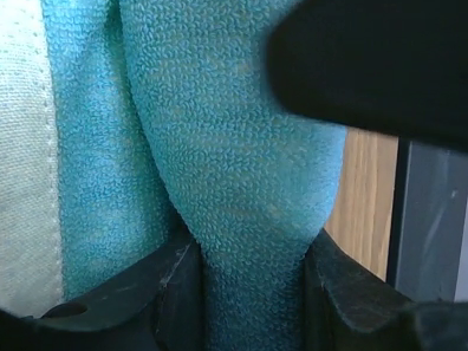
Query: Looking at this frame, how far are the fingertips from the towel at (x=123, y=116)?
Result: Distance from the claw tips to the towel at (x=123, y=116) is estimated at 0.056 m.
